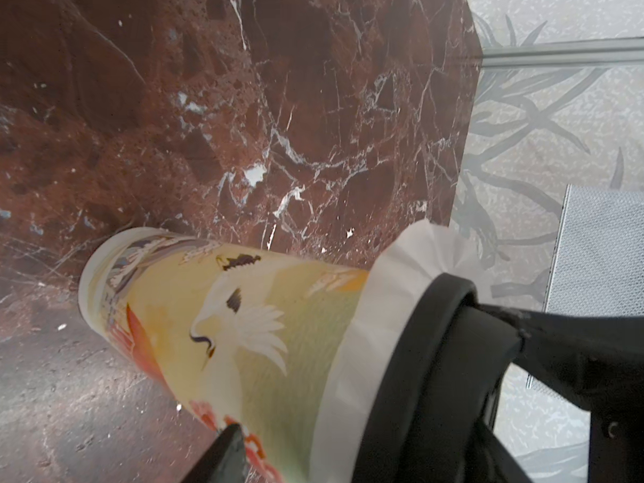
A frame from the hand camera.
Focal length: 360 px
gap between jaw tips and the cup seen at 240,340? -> Around 0.040 m, I'd say.
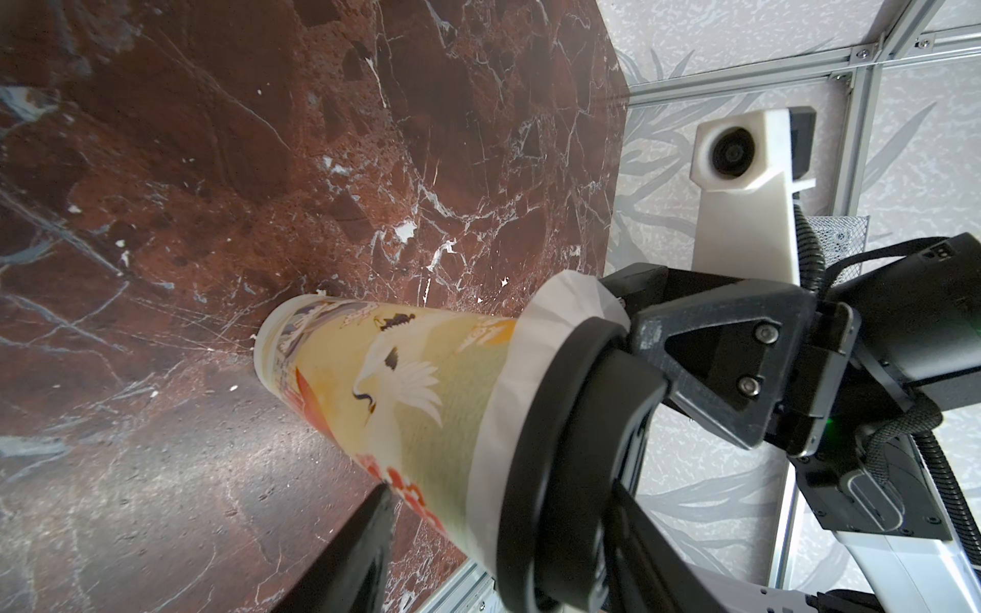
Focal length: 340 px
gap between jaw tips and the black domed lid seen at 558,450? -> Around 0.030 m, I'd say.
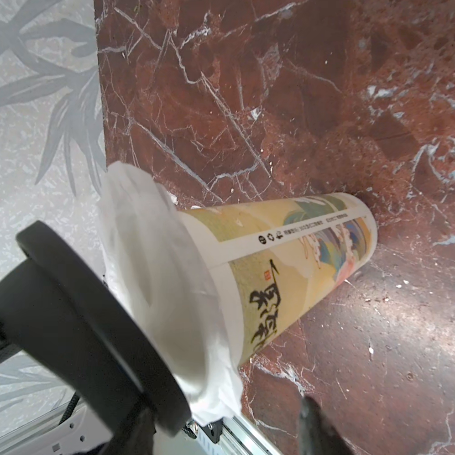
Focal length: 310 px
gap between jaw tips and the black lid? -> Around 0.048 m, I'd say.
